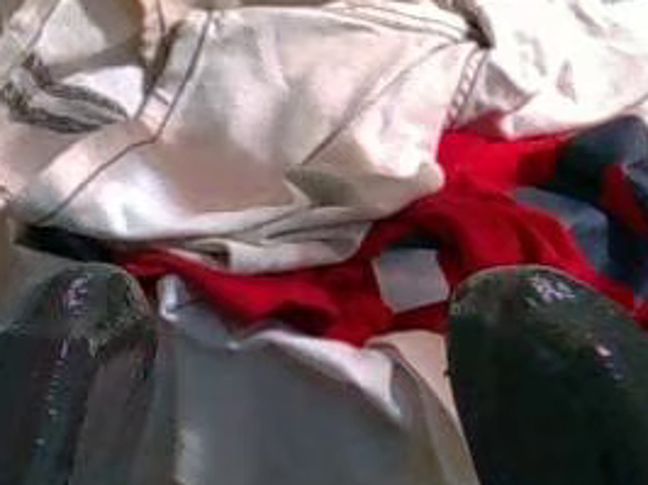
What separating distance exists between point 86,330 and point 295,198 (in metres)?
0.297

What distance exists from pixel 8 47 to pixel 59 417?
35.1 centimetres

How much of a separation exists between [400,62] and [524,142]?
74 mm

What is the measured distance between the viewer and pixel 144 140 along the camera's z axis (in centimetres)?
37.3

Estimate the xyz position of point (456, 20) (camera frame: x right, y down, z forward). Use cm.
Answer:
(6.9, -11.7, 52.9)

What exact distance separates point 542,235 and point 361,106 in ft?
0.356

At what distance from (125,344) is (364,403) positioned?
0.253 m

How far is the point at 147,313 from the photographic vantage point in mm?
100

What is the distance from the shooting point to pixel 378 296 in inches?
14.74

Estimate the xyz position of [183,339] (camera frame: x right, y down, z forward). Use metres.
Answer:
(-0.049, 0.034, 0.344)

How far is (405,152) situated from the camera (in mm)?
446

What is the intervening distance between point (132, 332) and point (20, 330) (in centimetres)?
1.3

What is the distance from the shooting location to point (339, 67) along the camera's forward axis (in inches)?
18.49

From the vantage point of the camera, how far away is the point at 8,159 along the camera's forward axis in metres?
0.359

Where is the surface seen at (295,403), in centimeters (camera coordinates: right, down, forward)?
(-1.0, 5.5, 34.0)

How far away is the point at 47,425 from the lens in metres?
0.068

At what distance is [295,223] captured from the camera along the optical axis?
0.372m

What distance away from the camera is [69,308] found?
0.283ft
